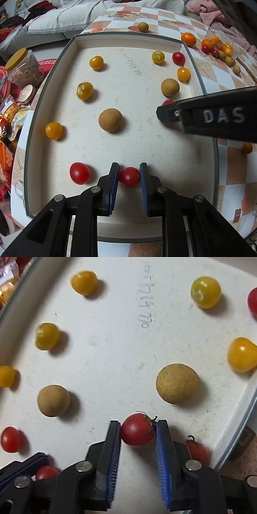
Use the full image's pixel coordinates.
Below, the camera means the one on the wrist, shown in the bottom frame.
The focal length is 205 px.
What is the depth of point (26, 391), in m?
0.169
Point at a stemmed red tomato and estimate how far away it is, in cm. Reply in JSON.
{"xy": [138, 429], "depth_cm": 11.2}
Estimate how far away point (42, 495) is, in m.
0.065
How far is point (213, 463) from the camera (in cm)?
11.0
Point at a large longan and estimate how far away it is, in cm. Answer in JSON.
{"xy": [177, 383], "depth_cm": 11.3}
